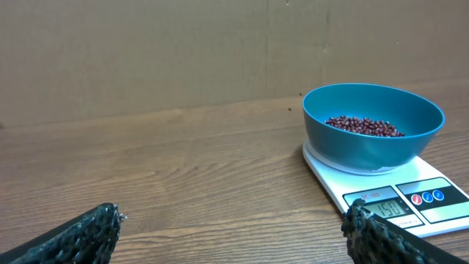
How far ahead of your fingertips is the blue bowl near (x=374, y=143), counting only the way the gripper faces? 156 mm.
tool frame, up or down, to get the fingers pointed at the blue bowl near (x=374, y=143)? Down.
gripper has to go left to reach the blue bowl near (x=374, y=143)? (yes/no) No.
